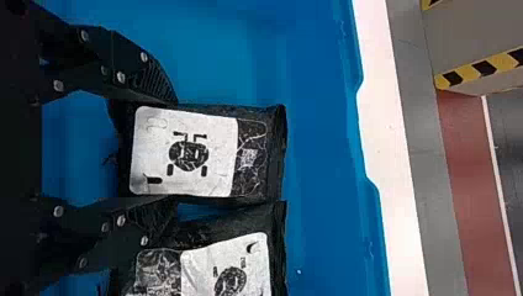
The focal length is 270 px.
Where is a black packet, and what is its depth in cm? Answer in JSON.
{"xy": [230, 138], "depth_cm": 19.9}
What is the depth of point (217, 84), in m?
0.23
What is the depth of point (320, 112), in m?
0.24
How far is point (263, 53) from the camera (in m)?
0.27
